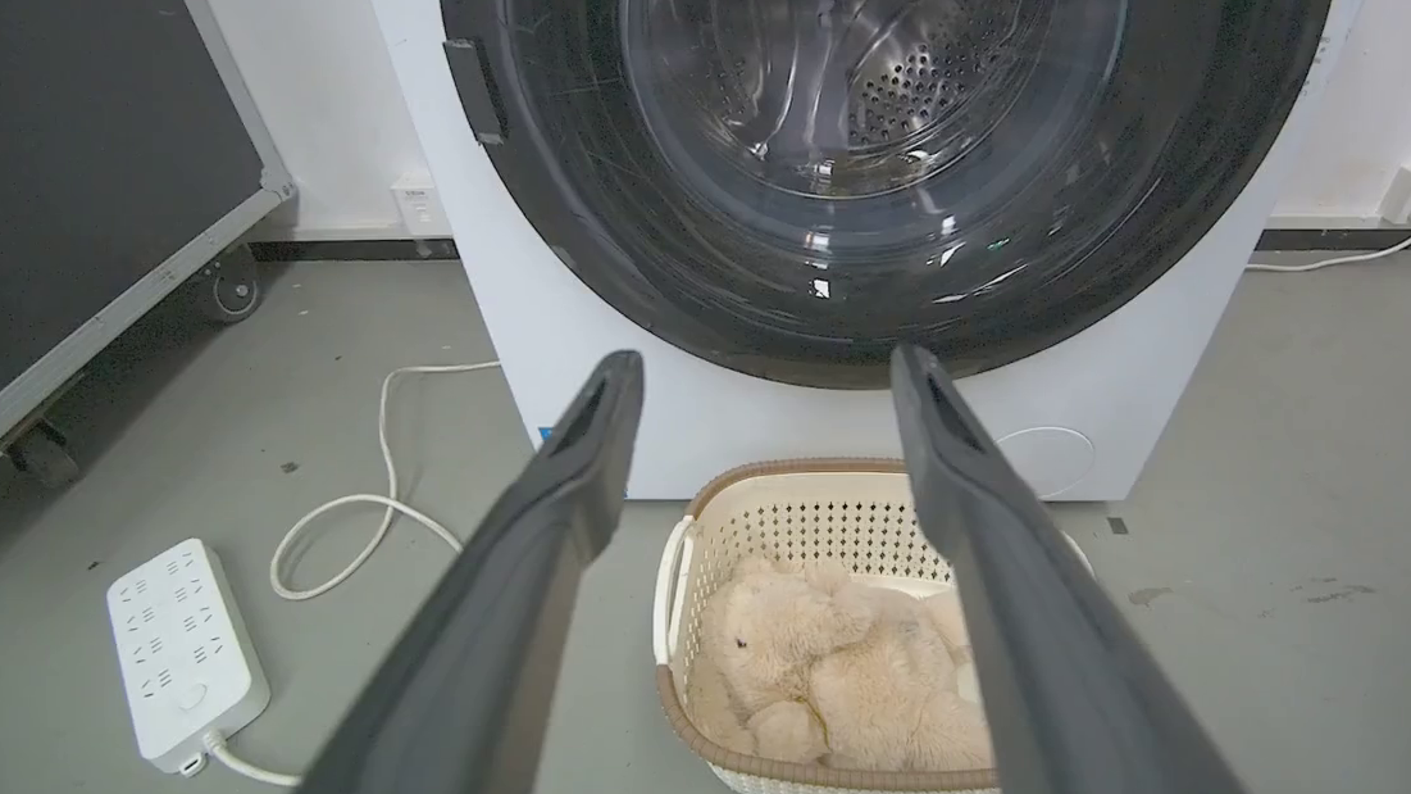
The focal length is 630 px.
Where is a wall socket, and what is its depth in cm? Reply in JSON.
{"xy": [420, 208], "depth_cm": 106.7}
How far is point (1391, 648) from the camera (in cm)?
54.8
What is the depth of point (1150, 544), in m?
0.65
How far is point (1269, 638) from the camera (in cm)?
56.4
